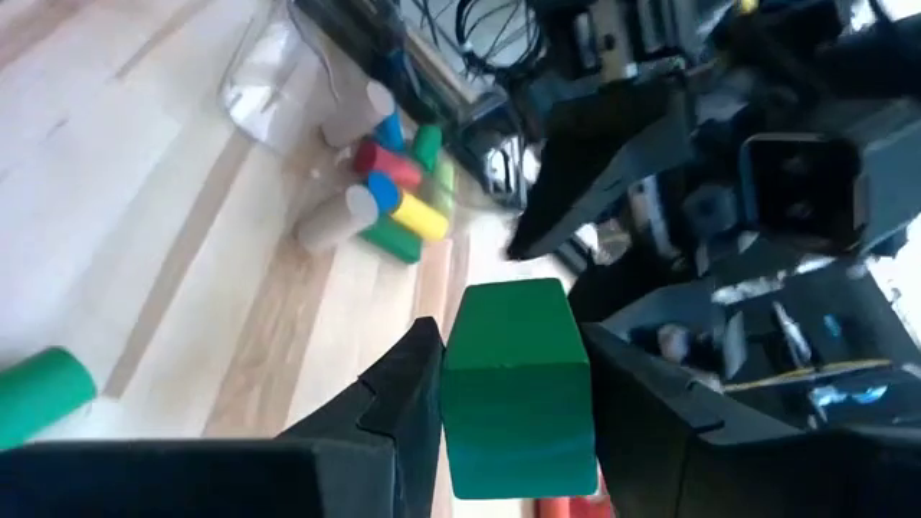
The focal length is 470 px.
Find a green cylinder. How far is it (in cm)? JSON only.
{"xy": [46, 383], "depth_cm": 18.9}
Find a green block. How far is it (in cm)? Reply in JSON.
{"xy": [515, 376], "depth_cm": 9.0}
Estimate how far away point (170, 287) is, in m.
0.27
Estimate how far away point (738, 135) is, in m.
0.20
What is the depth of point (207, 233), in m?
0.30
